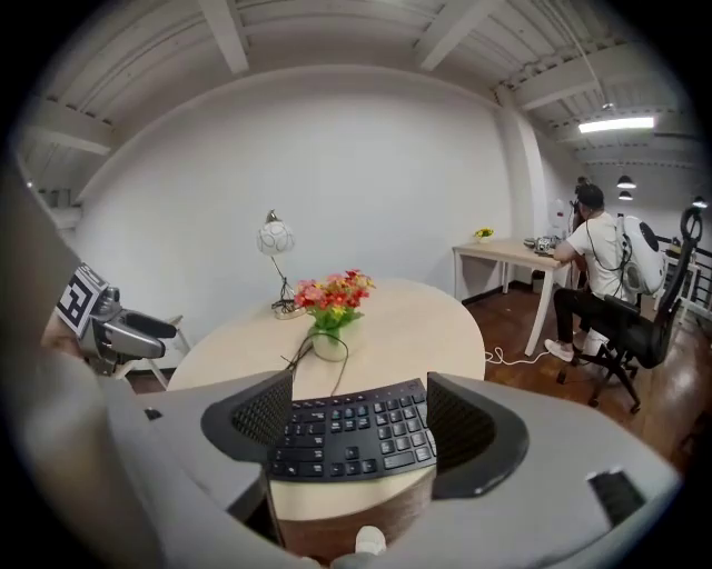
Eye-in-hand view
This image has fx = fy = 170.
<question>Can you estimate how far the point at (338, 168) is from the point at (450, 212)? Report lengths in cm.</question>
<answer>I'd say 117.7 centimetres.</answer>
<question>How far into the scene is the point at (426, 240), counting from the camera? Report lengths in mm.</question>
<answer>1563 millimetres or so.</answer>
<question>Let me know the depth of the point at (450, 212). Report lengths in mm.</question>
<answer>The depth is 1532 millimetres.</answer>
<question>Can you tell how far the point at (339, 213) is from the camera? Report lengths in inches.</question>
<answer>Somewhere near 51.8 inches.</answer>
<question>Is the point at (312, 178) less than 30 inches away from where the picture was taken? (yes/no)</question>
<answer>no</answer>
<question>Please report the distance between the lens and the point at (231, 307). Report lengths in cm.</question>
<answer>Looks like 133.7 centimetres.</answer>
